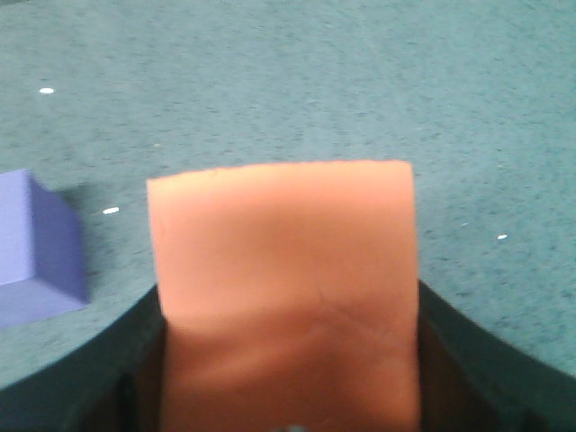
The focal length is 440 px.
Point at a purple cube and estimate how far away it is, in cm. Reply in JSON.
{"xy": [42, 276], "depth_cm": 20.9}
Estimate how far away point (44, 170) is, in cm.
29.4
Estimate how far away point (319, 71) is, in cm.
32.8
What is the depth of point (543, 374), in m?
0.07
